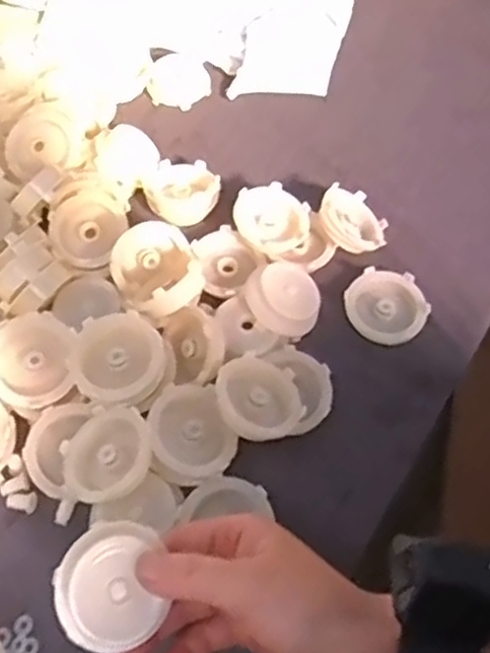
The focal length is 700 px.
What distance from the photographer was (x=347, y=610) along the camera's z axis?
1.071ft

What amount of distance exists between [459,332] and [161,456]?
0.221 m

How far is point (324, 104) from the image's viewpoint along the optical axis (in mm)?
599

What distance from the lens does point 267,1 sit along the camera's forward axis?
1.998 ft

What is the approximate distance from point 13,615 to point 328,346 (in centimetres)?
24.6

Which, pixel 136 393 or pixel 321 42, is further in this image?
pixel 321 42

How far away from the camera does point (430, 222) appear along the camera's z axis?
541 millimetres

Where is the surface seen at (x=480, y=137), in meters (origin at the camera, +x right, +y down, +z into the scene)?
(0.199, -0.159, 0.573)

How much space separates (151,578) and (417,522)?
805 millimetres

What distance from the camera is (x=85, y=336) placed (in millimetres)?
438

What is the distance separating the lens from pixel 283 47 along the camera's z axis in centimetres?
59.9

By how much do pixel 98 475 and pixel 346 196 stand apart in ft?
0.859

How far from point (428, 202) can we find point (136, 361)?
0.877 ft

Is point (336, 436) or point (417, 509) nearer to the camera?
point (336, 436)

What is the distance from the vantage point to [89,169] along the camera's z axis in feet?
1.700

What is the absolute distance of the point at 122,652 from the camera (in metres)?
0.355

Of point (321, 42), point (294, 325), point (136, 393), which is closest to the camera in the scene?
point (136, 393)

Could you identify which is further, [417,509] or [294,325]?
[417,509]

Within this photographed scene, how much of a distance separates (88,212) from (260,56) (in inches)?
8.76

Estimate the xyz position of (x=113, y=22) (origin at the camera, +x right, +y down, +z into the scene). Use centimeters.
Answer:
(-11.8, -27.0, 59.3)

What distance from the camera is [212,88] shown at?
59.6 centimetres

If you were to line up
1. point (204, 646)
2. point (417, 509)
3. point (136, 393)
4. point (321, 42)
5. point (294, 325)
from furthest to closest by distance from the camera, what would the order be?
1. point (417, 509)
2. point (321, 42)
3. point (294, 325)
4. point (136, 393)
5. point (204, 646)

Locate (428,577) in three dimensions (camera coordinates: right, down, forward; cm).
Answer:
(7.2, 9.7, 29.5)
